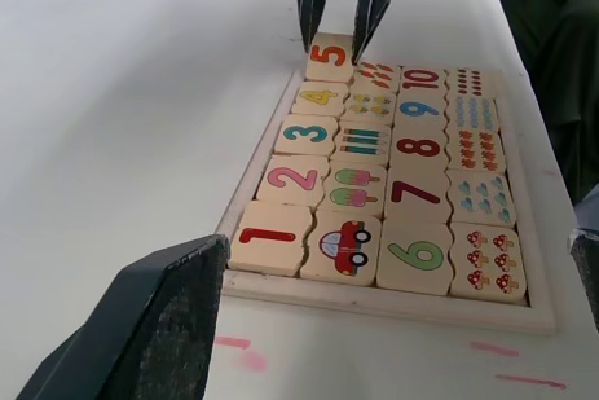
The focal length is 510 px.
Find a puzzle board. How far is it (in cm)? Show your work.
Pixel: (381, 202)
Endpoints: (251, 161), (528, 197)
Span in the image = sqrt((528 - 251)**2 + (197 - 161)**2) = 279 px
True span ~ 13.0 cm
Depth = focal length * true span / span in the image = 510 * 13.0 / 279 = 23.8 cm
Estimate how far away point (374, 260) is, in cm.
19.4
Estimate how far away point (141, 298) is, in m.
0.066
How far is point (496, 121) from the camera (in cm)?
27.9
